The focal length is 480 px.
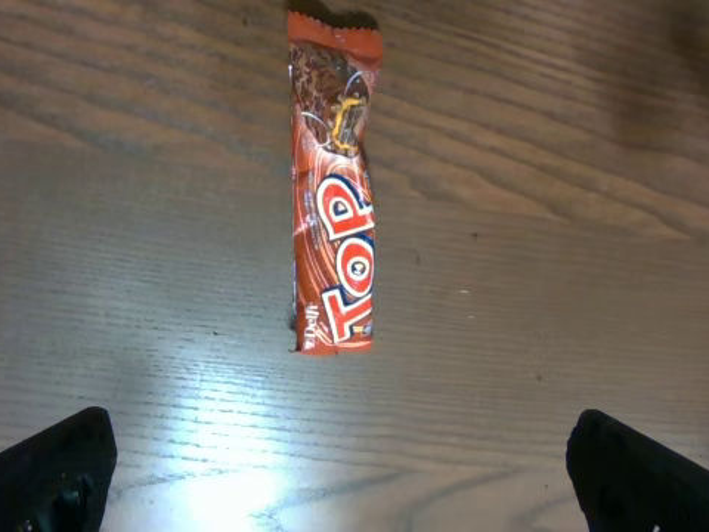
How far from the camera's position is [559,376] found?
33.1 centimetres

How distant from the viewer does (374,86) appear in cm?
25.7

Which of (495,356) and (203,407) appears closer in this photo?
(203,407)

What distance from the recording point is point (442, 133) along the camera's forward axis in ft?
0.893

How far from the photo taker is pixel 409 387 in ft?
1.009

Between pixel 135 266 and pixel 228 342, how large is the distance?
0.066m

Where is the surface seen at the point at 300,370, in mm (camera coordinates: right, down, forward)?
(-33, 63, 288)

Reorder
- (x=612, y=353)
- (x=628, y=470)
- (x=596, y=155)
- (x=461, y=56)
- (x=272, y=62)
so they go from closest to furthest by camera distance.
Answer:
(x=628, y=470), (x=272, y=62), (x=461, y=56), (x=596, y=155), (x=612, y=353)

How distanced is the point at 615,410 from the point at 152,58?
37.3cm

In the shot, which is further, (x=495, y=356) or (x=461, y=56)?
(x=495, y=356)

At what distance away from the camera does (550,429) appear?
34.1cm

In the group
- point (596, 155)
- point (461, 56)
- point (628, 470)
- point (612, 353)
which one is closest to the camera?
point (628, 470)

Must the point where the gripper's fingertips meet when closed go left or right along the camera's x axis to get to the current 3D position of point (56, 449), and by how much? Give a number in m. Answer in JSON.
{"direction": "left", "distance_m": 0.047}

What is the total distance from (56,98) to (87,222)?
0.061 metres

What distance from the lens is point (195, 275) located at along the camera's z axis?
261 mm

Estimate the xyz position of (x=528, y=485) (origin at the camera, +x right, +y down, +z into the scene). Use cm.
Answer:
(12.6, 15.9, 35.0)

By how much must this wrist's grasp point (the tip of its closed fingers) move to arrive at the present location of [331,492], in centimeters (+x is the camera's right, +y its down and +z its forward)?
(-1.1, 11.5, 21.9)

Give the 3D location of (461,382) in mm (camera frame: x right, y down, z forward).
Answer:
(70, 76, 315)

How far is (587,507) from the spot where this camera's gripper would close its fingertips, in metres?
0.049

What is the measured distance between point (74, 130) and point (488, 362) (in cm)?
27.3

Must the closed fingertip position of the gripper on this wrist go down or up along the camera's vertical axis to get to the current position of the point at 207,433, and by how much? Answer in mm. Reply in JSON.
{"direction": "down", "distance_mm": 67}

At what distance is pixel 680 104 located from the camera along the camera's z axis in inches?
11.87

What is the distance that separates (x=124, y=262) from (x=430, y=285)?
0.174m

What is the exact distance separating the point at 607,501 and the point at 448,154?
0.219 meters

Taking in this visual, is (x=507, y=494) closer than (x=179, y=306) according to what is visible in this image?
No

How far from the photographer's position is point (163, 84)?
234 mm

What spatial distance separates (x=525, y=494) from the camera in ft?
1.153
